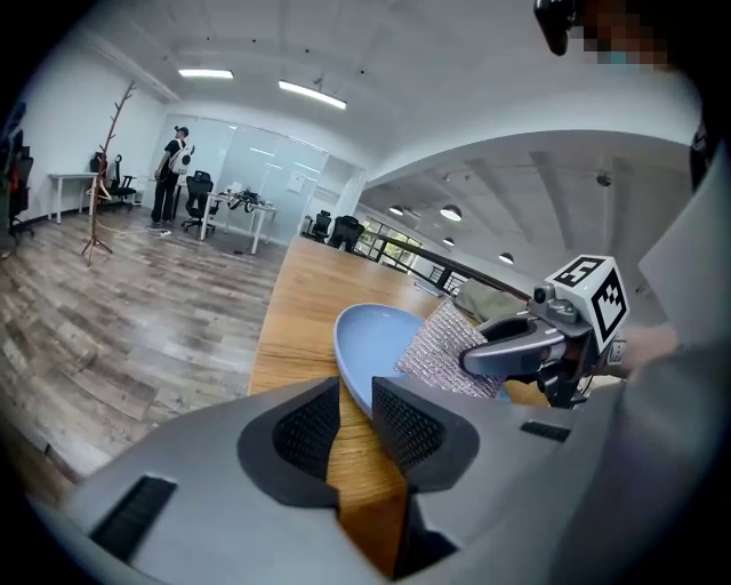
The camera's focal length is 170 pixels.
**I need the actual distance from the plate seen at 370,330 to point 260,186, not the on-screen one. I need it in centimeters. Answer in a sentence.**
They're about 432.1cm apart.

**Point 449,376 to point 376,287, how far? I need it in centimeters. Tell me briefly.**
Approximately 39.4cm.

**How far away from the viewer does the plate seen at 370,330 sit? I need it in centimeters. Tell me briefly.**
Somewhere near 24.9cm.

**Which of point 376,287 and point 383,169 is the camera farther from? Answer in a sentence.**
I'd go with point 383,169.

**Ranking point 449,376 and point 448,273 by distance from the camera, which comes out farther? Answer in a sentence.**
Point 448,273 is farther.

